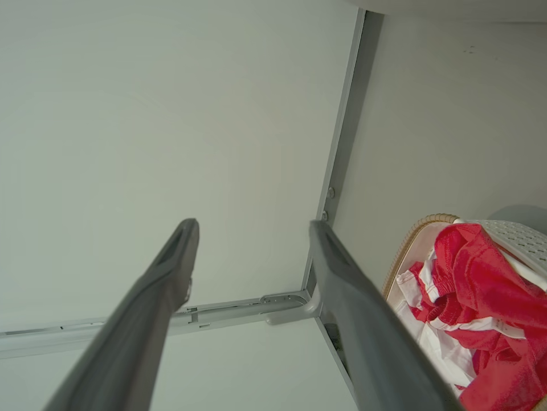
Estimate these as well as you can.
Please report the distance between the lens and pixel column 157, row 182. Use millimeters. Roughly 709 millimeters.
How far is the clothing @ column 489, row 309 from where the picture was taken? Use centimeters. The camera is 30.6 centimeters from the clothing @ column 489, row 309.
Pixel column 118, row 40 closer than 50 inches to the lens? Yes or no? yes
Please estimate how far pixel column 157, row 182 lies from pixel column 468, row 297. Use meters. About 0.664 meters apart.
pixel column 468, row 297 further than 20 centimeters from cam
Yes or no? yes
